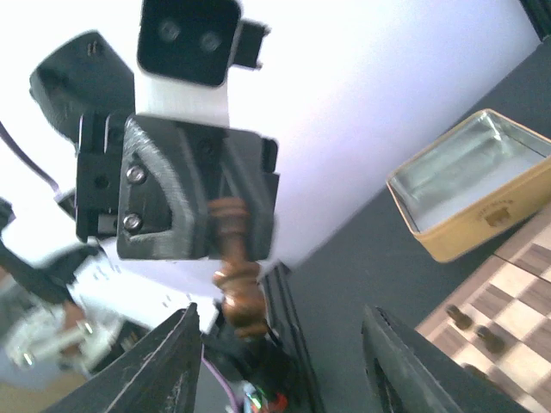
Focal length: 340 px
<question>Which is farther away in this picture, the surface at (277, 401) or the surface at (343, 26)?
1: the surface at (277, 401)
2: the surface at (343, 26)</question>
<answer>2</answer>
<question>How far is the surface at (98, 249) from where the picture was taken?
1: 934 millimeters
2: 470 millimeters</question>
<answer>2</answer>
<question>Is the surface at (138, 119) nearer to the point the photo was taken from than the surface at (442, 183)?
1: No
2: Yes</question>
<answer>2</answer>
<question>What's the camera depth reading for the surface at (523, 238)?
1: 182 millimeters
2: 660 millimeters
3: 95 millimeters
4: 347 millimeters</question>
<answer>4</answer>
<question>In the actual world, the surface at (523, 238) is how far from the surface at (343, 26)?
1: 166 millimeters
2: 488 millimeters
3: 285 millimeters</question>
<answer>2</answer>
<question>Between the surface at (277, 401) and the surface at (98, 249), how far is it?
1: 324 millimeters
2: 209 millimeters</question>
<answer>1</answer>
<question>Along the viewing direction, how far away is the surface at (294, 99)?
1: 208 millimeters
2: 307 millimeters
3: 664 millimeters
4: 451 millimeters</question>
<answer>3</answer>
